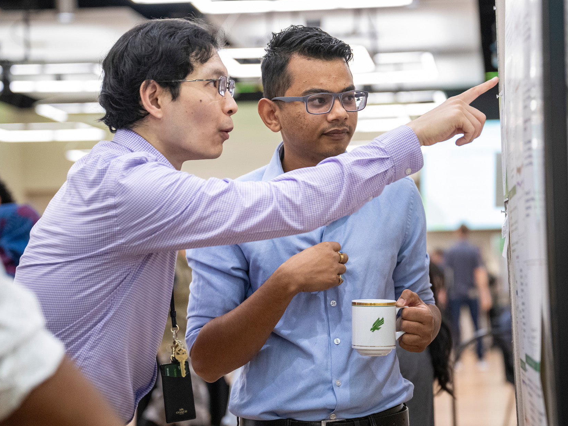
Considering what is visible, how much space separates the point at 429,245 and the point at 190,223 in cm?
1390

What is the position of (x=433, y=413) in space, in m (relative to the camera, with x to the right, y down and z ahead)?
(0.55, 0.74, 2.42)

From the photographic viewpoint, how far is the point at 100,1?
24.7 feet

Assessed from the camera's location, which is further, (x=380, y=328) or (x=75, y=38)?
(x=75, y=38)

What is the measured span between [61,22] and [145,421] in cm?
459

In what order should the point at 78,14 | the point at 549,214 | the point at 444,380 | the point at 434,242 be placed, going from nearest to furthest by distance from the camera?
the point at 549,214 → the point at 444,380 → the point at 78,14 → the point at 434,242

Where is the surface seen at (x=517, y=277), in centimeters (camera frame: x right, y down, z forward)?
(34, 9, 95)

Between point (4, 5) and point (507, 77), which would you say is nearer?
point (507, 77)

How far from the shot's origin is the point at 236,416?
1.49 metres

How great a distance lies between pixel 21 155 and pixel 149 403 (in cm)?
1153

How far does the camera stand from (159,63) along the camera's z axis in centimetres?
136

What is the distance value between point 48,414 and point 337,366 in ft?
2.78

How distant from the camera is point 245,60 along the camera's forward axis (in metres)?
6.91

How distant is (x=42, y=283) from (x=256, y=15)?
256 inches

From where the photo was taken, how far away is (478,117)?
118cm

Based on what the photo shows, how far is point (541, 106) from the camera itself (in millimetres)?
676

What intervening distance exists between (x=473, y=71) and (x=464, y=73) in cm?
15

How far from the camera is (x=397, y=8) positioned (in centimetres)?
715

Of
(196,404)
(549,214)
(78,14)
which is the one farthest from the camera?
(78,14)

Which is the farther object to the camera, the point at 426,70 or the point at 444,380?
the point at 426,70

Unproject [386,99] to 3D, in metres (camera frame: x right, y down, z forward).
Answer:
(1.64, -1.82, 10.42)

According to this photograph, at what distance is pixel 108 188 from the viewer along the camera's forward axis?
1.11 meters

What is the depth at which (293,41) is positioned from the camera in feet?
5.34
